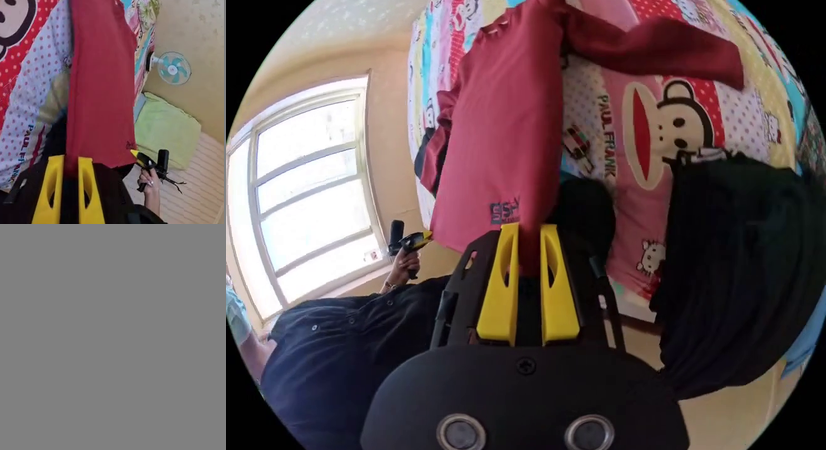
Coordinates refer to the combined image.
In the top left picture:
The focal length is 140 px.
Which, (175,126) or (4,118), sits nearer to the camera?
(4,118)

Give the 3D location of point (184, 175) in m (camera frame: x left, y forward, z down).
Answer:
(-1.737, 3.004, 1.286)

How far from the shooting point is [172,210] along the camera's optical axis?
2745mm

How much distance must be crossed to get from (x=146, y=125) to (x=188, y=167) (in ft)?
4.561

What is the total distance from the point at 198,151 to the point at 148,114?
1488 millimetres

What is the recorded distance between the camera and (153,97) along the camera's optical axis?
3.325 metres

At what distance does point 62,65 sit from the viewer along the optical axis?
509 mm

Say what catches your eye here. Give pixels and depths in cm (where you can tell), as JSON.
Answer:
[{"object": "red long sleeve", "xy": [102, 63]}, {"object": "small fan", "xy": [172, 68], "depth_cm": 198.1}, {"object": "green cushion", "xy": [166, 130], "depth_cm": 306.9}]

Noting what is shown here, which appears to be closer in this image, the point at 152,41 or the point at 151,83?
the point at 152,41

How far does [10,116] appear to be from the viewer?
0.353 m

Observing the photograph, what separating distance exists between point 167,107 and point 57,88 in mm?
3064

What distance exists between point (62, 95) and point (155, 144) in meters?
2.719

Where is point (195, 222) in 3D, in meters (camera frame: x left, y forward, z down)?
(-2.243, 2.634, 2.342)

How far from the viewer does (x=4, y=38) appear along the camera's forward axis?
0.287 metres

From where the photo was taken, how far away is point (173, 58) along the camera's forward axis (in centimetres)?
193.3

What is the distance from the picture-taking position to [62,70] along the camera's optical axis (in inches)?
20.24

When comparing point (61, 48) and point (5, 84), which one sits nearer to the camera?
point (5, 84)

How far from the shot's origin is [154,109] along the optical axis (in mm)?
3221
